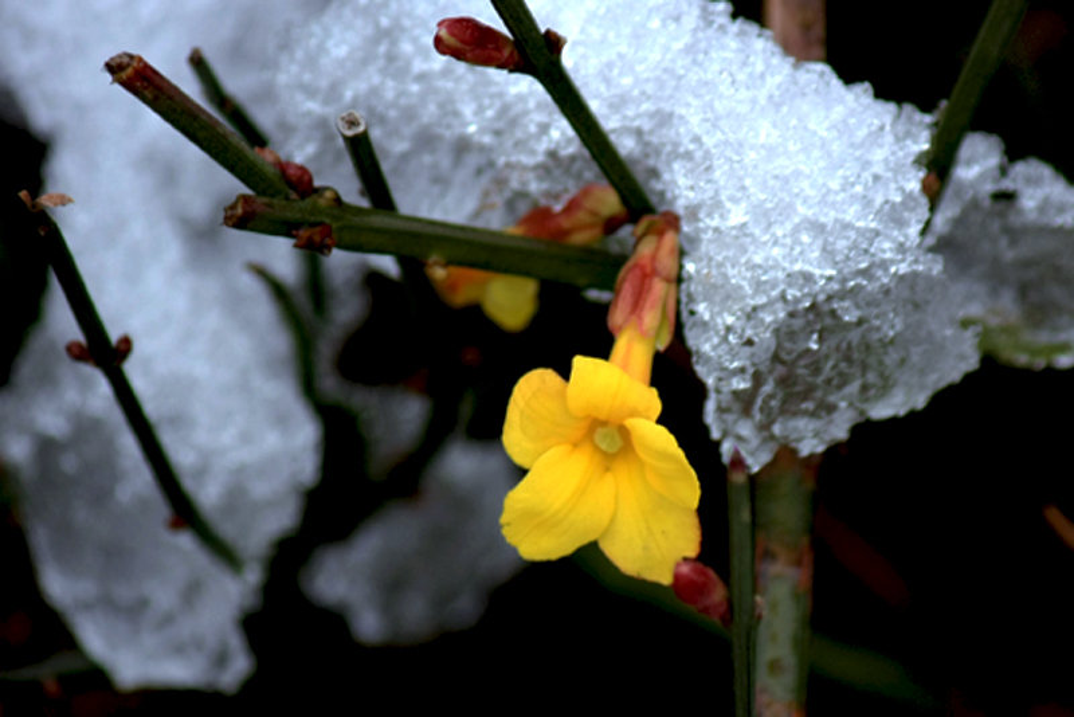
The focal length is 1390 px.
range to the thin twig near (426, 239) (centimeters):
14.9
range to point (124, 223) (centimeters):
21.0
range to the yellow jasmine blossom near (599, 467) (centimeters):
14.6
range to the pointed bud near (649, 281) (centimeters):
15.3
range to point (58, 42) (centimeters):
20.7
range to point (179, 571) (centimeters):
20.1
